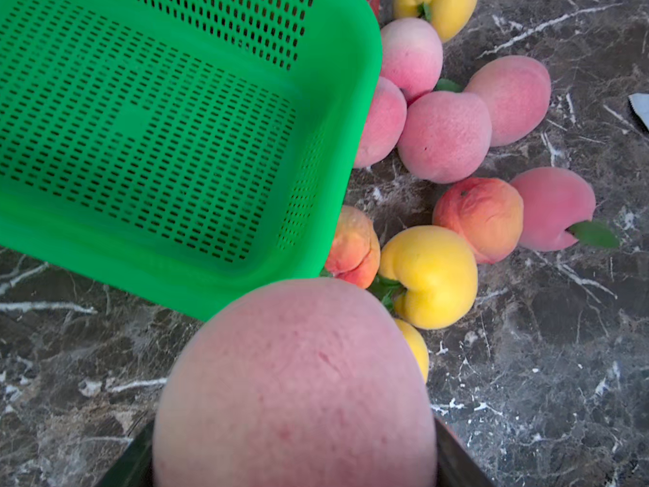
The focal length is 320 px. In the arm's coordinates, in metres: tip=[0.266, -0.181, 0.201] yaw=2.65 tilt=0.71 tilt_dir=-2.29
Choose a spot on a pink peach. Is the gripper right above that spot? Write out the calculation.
Pink peach: pixel (293, 400)
Spot straight below the gripper: (291, 432)
Offset right in the picture ~ -0.005 m
Offset up in the picture ~ 0.014 m
Picture right, in the arm's axes = (cos(yaw), sin(yaw)) = (cos(2.65), sin(2.65)) = (-0.882, 0.472)
Picture up, in the arm's axes = (-sin(yaw), cos(yaw)) = (-0.472, -0.882)
Move = offset right * picture right + offset up * picture up = -0.005 * (-0.882, 0.472) + 0.014 * (-0.472, -0.882) = (-0.002, -0.015) m
New position = tip + move = (0.266, -0.181) + (-0.002, -0.015) = (0.264, -0.196) m
Length of the move = sqrt((-0.002)**2 + (-0.015)**2) = 0.015 m
Lined up (within 0.02 m)? 0.015 < 0.02, so yes
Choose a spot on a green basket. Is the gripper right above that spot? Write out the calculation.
Green basket: pixel (353, 111)
Spot straight below the gripper: (291, 432)
Offset right in the picture ~ 0.064 m
Offset up in the picture ~ 0.170 m
Picture right, in the arm's axes = (cos(yaw), sin(yaw)) = (cos(2.65), sin(2.65)) = (-0.882, 0.472)
Picture up, in the arm's axes = (-sin(yaw), cos(yaw)) = (-0.472, -0.882)
Move = offset right * picture right + offset up * picture up = 0.064 * (-0.882, 0.472) + 0.170 * (-0.472, -0.882) = (-0.137, -0.120) m
New position = tip + move = (0.266, -0.181) + (-0.137, -0.120) = (0.129, -0.301) m
Length of the move = sqrt((-0.137)**2 + (-0.120)**2) = 0.182 m
Lined up (within 0.02 m)? 0.182 >= 0.02, so no
